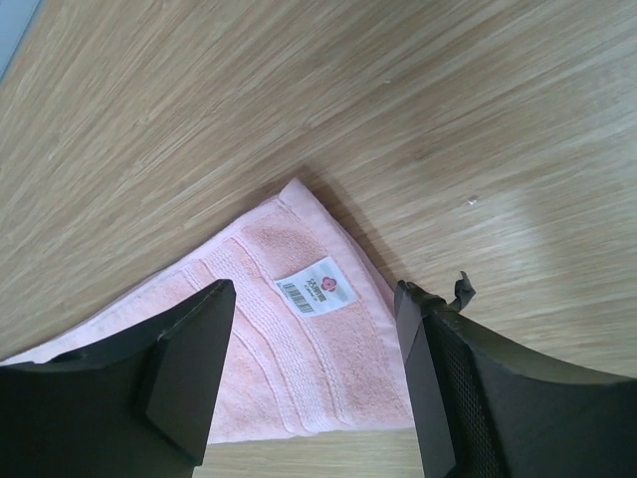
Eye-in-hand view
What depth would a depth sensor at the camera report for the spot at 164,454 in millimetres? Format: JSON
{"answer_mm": 86}
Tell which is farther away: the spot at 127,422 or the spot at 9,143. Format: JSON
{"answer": "spot at 9,143"}
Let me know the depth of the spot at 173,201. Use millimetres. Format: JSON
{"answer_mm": 263}
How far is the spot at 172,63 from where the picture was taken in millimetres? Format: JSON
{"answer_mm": 211}
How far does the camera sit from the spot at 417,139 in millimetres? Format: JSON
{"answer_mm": 178}
